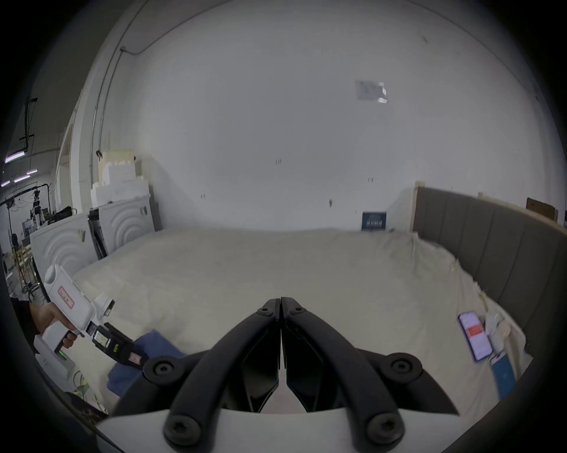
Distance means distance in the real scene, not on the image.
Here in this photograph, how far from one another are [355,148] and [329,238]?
2.010 ft

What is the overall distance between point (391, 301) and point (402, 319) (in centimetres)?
7.6

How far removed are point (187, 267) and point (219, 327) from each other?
1.292 feet

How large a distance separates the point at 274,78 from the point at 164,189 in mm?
1364

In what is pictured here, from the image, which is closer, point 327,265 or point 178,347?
point 178,347

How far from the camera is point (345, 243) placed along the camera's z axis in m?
0.834

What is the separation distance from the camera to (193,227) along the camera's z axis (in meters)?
1.305

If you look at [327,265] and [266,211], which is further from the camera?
[266,211]

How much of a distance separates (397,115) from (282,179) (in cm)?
94.0

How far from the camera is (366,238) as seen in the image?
878mm

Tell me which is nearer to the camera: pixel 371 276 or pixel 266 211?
pixel 371 276

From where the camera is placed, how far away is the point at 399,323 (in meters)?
0.312

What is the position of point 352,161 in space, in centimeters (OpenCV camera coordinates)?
(44.1, -42.5, 97.4)

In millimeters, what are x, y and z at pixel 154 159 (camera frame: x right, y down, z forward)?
(-1291, -674, 1257)

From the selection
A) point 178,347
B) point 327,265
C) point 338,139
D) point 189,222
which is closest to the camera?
point 178,347

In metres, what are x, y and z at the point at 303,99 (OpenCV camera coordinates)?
(0.133, -0.848, 0.905)

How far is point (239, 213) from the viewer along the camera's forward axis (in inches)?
48.27

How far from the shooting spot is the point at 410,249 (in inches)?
25.83

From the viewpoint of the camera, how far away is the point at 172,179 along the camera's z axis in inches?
50.09

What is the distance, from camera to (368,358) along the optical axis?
0.051 meters

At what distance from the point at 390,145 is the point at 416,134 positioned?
254mm

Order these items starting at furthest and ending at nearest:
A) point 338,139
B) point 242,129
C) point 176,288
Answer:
point 242,129
point 338,139
point 176,288

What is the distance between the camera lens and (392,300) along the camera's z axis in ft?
1.292
